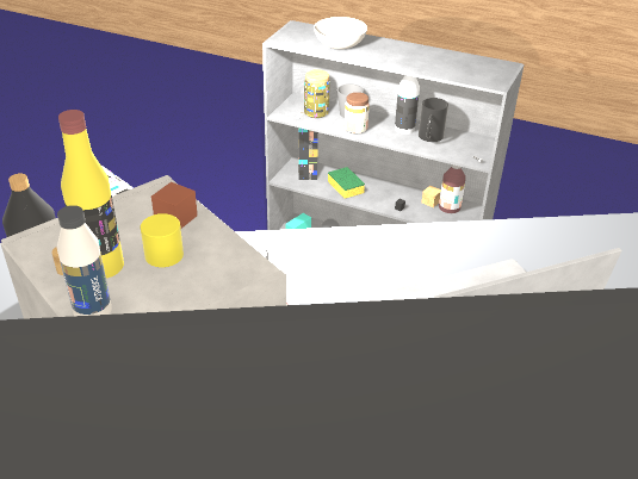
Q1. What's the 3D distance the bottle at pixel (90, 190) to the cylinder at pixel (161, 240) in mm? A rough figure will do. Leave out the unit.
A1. 123

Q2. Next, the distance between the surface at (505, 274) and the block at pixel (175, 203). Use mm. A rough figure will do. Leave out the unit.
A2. 752

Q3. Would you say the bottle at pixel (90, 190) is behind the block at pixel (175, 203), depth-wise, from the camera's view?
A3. No.

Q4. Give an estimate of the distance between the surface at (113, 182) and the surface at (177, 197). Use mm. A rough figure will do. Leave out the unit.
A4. 409

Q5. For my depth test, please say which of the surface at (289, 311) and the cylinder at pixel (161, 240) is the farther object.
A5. cylinder at pixel (161, 240)

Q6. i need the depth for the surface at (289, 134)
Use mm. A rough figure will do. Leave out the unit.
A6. 2568

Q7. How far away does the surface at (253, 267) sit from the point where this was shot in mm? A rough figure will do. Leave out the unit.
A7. 1071

